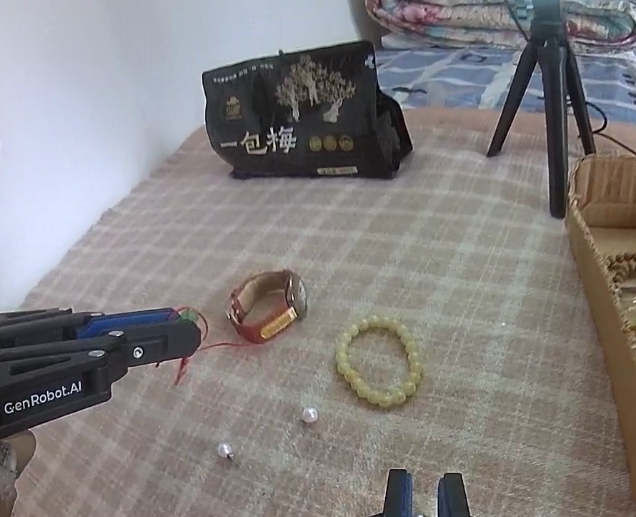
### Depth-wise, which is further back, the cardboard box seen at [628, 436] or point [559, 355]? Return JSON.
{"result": "point [559, 355]"}

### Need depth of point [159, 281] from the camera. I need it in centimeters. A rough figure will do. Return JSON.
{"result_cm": 41}

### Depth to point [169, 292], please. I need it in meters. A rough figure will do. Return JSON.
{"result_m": 0.39}

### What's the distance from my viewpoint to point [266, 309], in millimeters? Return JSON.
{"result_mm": 330}

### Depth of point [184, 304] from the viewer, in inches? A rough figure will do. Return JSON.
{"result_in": 14}

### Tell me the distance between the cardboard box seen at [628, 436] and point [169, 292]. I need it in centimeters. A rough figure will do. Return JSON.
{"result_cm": 37}

